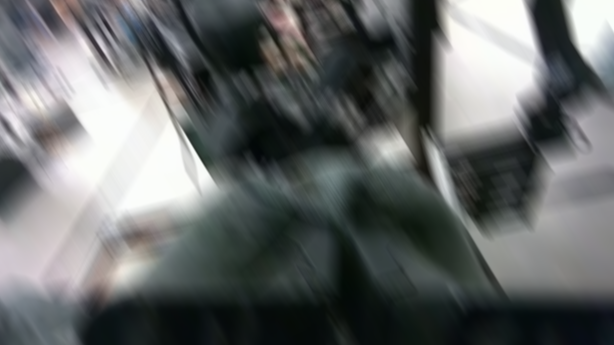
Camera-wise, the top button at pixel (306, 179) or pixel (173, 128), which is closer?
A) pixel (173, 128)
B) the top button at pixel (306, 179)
B
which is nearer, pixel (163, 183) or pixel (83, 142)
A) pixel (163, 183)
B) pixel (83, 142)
A
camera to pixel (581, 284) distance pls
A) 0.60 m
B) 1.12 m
B
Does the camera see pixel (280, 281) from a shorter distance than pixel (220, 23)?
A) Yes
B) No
A
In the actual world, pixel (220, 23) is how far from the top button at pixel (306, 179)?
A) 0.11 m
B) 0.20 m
B
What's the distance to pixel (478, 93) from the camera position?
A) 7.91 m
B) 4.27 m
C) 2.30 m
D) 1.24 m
C
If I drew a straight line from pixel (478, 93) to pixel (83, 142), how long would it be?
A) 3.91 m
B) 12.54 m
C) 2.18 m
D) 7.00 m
A
